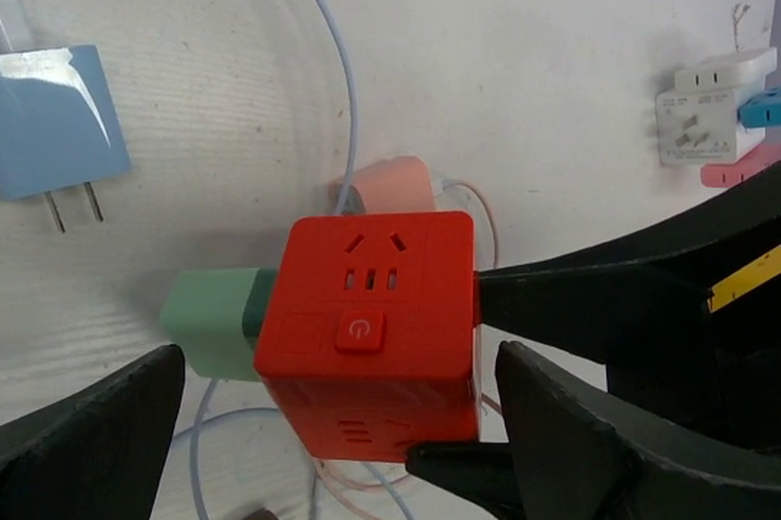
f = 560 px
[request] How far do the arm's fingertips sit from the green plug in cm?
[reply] Roughly 5.2 cm.
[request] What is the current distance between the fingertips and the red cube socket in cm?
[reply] Roughly 0.7 cm.
